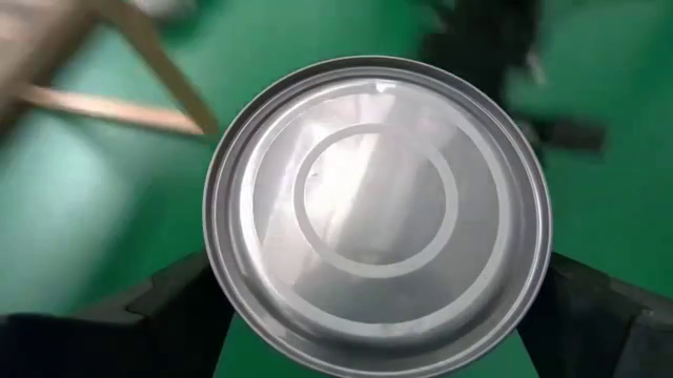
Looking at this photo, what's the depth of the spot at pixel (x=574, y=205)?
Approximately 9.8in

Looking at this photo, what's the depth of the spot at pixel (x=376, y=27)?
Approximately 14.5in

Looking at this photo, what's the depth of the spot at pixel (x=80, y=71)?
Approximately 16.3in

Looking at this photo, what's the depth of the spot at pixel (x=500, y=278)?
Approximately 3.1in

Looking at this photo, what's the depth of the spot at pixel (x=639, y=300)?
Approximately 2.5in

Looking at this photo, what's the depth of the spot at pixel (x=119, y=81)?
Approximately 15.5in

